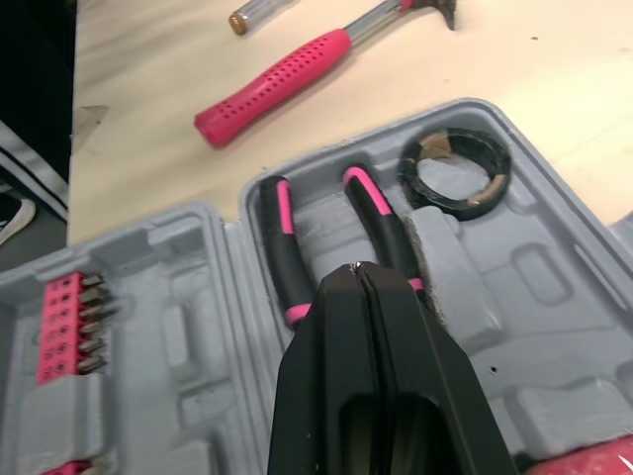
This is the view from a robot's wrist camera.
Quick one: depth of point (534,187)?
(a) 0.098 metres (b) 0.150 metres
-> b
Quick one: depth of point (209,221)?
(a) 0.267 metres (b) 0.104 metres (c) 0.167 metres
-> c
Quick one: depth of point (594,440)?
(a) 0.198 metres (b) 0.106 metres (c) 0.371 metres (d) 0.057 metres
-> b
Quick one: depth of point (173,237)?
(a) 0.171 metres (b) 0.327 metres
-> a
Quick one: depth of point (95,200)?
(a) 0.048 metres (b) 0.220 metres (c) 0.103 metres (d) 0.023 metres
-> b
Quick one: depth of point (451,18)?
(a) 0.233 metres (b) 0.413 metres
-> a
